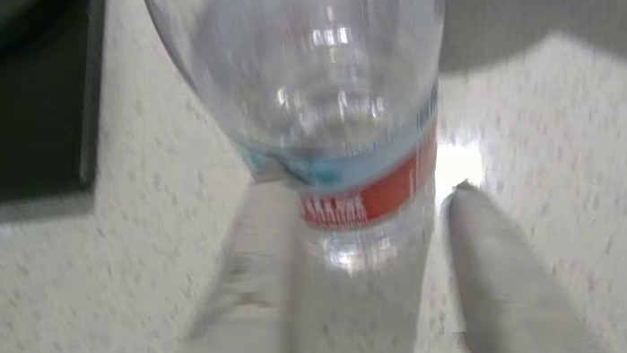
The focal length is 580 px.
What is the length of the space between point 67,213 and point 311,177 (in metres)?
0.173

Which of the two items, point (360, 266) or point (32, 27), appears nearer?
point (360, 266)

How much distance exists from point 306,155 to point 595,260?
0.146 metres

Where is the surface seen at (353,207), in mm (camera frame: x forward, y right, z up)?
(153, 11, -9)

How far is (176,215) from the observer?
0.848ft

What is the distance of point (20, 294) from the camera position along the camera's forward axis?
0.846 ft

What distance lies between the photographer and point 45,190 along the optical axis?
0.268m

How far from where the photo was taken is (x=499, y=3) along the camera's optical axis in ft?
0.884

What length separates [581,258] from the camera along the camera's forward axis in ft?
0.723

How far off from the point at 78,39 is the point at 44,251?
0.108m

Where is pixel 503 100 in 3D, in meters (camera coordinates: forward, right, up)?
(0.251, 0.082, 0.032)

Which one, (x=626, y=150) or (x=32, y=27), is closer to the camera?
(x=626, y=150)

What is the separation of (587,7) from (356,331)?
175 millimetres

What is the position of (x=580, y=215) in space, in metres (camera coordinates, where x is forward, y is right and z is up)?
(0.226, 0.106, -0.015)

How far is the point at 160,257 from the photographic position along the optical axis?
0.252m

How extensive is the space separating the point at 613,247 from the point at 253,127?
16.4cm

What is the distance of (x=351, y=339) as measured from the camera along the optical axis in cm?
22.4

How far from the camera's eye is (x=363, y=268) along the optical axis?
23.4cm

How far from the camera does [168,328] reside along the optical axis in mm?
240

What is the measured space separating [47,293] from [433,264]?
0.171 meters
